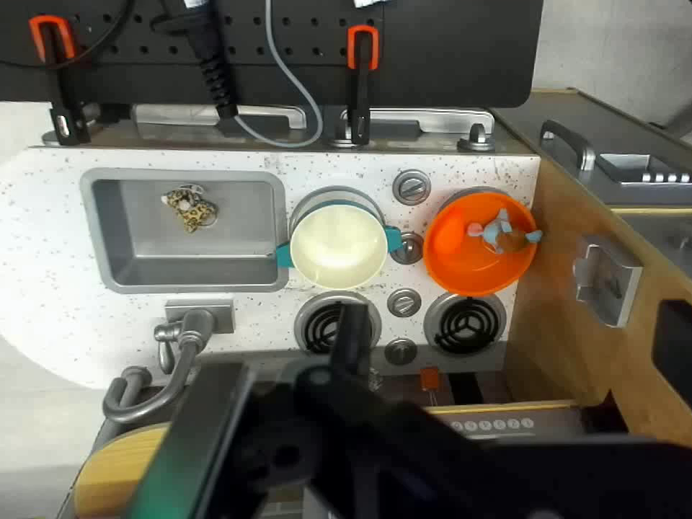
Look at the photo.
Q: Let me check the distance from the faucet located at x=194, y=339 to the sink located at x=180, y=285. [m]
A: 0.085
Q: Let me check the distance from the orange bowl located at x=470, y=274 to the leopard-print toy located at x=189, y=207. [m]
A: 0.426
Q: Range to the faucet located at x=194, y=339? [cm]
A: 75.1
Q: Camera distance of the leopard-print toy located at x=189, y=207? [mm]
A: 785
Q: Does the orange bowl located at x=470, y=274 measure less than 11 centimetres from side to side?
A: Nope.
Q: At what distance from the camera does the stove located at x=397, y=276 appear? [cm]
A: 78.0
